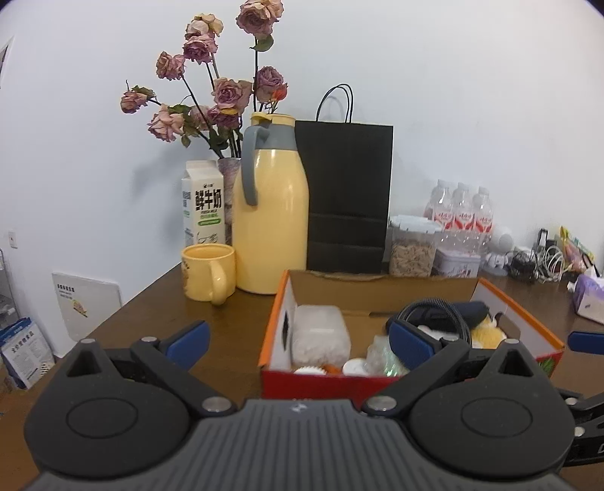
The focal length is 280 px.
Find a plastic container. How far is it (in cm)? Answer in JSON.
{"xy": [416, 236], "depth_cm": 56.5}
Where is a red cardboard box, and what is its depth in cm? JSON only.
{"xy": [365, 300], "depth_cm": 42.7}
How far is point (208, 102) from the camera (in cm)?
64.8
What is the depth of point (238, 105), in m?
0.469
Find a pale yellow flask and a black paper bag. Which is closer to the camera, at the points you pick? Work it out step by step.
Pale yellow flask: at (271, 186), depth ~ 44.8 cm
Black paper bag: at (347, 159), depth ~ 56.4 cm
Compare the depths: 44.8 < 56.4
Answer: pale yellow flask
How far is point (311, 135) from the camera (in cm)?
56.5
